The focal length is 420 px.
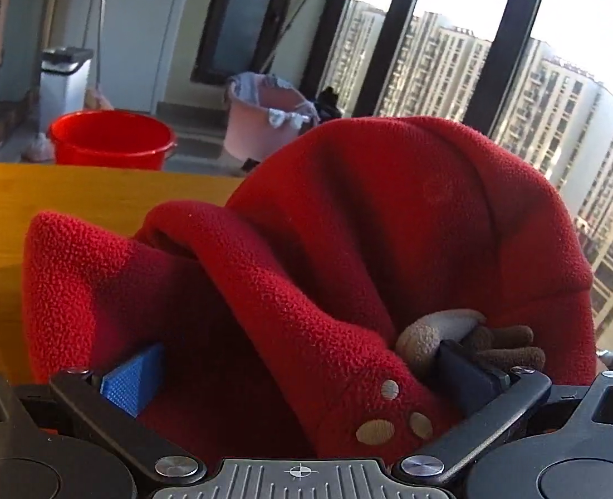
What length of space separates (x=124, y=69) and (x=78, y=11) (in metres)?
0.44

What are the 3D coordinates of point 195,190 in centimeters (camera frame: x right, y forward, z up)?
(-10.0, 36.5, 5.3)

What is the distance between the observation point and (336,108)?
7.105 feet

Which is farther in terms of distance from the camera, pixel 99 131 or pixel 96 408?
pixel 99 131

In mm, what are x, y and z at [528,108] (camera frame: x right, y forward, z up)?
(687, 1104, 431)

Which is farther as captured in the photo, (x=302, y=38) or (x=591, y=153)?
(x=302, y=38)

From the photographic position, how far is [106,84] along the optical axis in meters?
1.98

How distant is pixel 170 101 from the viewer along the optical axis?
7.332 ft

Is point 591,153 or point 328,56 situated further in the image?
point 328,56

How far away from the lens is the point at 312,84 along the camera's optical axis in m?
2.36

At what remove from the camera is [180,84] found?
2197mm

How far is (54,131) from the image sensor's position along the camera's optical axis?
0.87 metres

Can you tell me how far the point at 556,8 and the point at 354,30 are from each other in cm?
131.3

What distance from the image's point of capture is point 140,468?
6.0 cm

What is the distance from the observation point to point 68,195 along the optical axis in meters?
0.30

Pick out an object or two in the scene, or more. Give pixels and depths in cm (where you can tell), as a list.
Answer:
- grey bin [66,82]: 140.4 cm
- red fleece garment [353,238]

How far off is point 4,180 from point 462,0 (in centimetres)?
165.1

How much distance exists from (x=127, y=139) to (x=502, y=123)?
3.781ft
